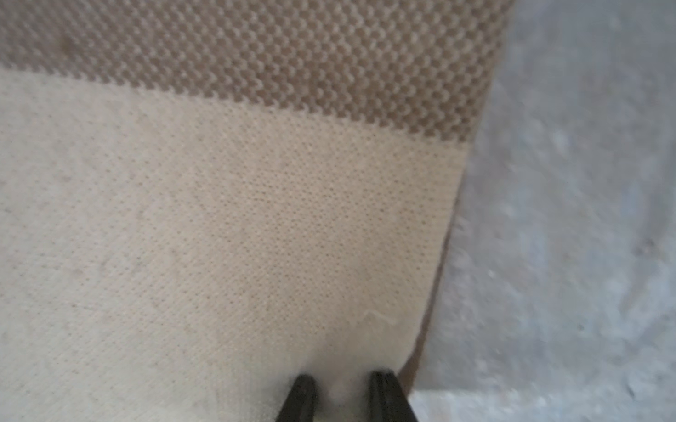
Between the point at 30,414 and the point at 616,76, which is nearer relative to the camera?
the point at 616,76

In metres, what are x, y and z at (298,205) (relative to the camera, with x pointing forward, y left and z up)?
(0.078, 0.010, 0.001)

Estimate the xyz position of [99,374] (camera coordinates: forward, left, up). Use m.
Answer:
(0.097, 0.072, -0.046)

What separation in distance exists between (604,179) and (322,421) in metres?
0.101

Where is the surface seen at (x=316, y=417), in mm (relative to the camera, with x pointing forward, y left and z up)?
(95, 6, -58)

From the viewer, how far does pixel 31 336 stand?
3.66 inches

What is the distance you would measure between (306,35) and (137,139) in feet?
0.146

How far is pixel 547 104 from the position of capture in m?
0.073

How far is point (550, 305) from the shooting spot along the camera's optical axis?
3.50 inches

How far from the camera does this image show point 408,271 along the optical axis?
3.27 inches

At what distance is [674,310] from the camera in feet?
0.285

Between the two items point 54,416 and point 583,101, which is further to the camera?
point 54,416

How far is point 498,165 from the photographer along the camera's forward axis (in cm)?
7.9

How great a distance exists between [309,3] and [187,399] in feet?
0.353

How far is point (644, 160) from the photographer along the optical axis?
75 mm

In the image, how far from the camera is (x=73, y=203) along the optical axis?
78 millimetres

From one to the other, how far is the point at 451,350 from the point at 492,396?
0.86 inches

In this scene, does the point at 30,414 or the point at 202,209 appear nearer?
the point at 202,209

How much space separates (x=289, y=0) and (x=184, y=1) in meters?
0.021

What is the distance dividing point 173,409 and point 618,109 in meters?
0.146

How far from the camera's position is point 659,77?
0.229ft
